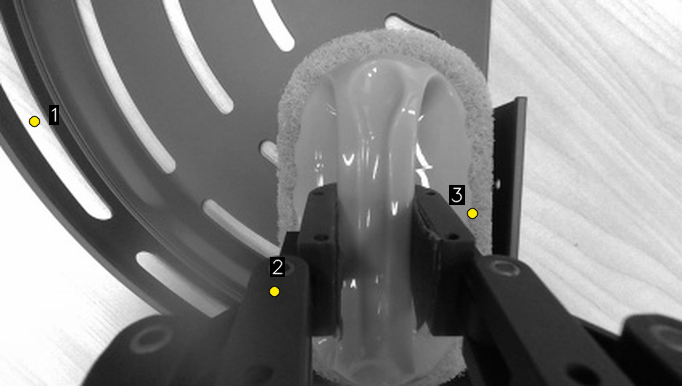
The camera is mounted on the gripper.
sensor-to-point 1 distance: 17.1 cm
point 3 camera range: 11.4 cm
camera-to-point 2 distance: 6.4 cm
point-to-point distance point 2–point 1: 18.2 cm
